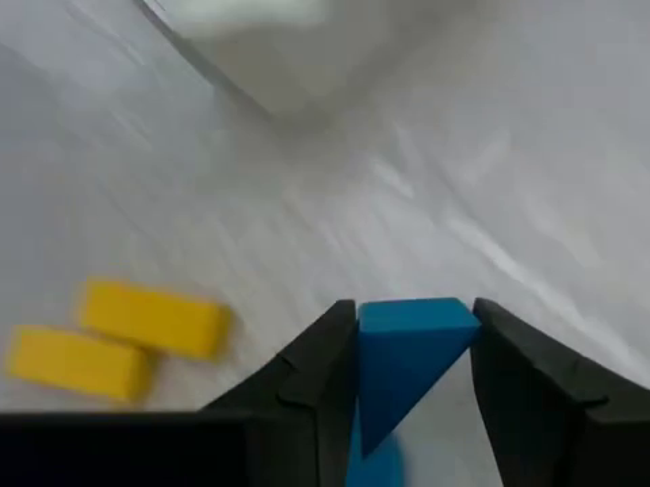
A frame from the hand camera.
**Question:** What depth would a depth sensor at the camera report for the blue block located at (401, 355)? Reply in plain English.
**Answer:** The blue block located at (401, 355) appears at a camera distance of 89mm.

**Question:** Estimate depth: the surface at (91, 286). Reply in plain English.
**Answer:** In camera coordinates, the surface at (91, 286) has a depth of 232mm.

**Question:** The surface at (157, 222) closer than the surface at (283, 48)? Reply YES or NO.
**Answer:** NO

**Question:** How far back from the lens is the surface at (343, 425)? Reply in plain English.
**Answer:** From where the picture was taken, the surface at (343, 425) is about 78mm away.

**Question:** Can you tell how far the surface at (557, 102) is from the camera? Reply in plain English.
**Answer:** The distance between the lens and the surface at (557, 102) is 188mm.

